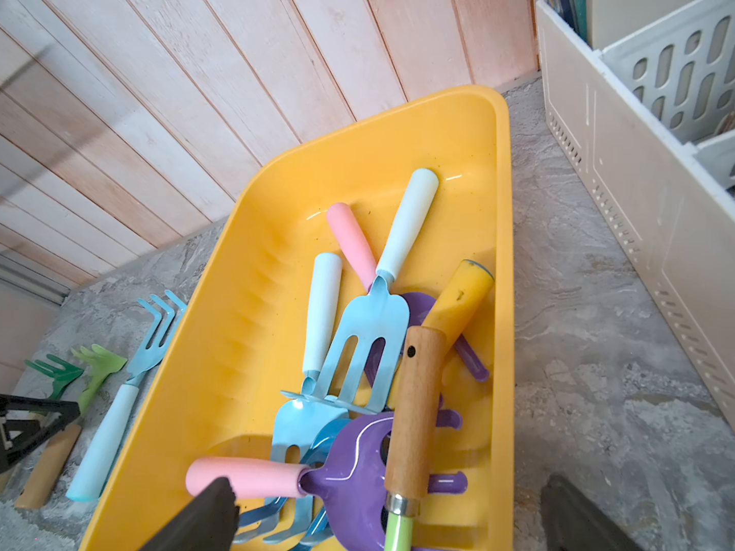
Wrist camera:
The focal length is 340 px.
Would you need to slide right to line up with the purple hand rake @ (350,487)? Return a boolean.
false

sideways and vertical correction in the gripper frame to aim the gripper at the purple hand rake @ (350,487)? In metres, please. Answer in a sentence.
It's 0.024 metres left and 0.085 metres down in the gripper's frame.

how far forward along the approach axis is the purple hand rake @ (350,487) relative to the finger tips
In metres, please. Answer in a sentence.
Ignoring sideways offset, the purple hand rake @ (350,487) is ahead of the fingertips along the tool axis by 0.066 metres.

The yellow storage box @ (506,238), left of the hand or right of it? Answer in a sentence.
From the hand's current position, the yellow storage box @ (506,238) is to the right.

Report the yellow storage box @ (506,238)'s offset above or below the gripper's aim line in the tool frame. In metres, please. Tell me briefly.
Move the gripper 0.039 metres up.

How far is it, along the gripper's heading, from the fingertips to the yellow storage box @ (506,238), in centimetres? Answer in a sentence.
Counting only the direction the gripper points, the yellow storage box @ (506,238) is ahead of the jaw tips by 10.1 centimetres.

